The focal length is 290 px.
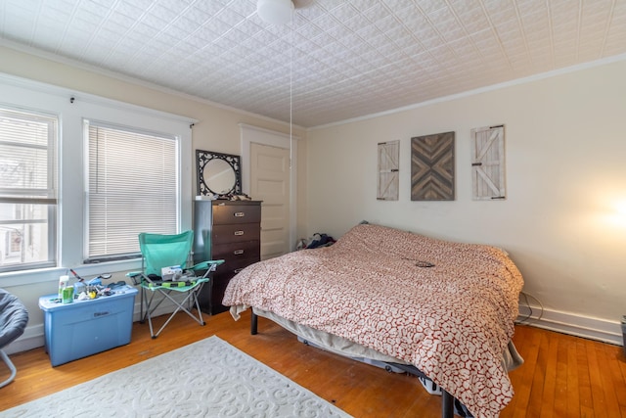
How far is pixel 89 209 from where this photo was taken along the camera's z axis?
2.75 m

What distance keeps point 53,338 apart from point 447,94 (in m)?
4.38

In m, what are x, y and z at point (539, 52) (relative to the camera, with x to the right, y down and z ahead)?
(1.92, -1.33, 2.44)

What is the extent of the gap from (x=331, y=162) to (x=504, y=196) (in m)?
2.40

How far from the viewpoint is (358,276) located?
2305mm

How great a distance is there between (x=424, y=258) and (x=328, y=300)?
1554mm

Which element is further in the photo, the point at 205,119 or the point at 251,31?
the point at 205,119

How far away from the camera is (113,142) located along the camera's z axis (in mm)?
2887

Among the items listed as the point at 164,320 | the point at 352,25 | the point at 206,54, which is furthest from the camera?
the point at 164,320

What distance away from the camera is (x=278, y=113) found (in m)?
4.09

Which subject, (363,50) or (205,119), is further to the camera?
(205,119)

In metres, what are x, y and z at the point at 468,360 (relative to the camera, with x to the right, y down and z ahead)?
(0.75, 0.73, 1.39)

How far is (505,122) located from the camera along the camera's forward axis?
3.06 m

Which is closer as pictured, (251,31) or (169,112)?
(251,31)

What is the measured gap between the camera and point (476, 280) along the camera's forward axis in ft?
7.10

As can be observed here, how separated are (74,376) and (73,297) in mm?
601

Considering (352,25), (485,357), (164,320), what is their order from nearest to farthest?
(485,357), (352,25), (164,320)

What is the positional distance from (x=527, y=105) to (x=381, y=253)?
7.03ft

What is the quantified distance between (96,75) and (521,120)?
424 cm

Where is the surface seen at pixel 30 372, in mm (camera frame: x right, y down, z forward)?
(-2035, 1178, 2072)

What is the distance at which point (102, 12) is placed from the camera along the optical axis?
196cm

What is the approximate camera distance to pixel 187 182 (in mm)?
3389

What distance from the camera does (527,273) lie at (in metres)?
2.95
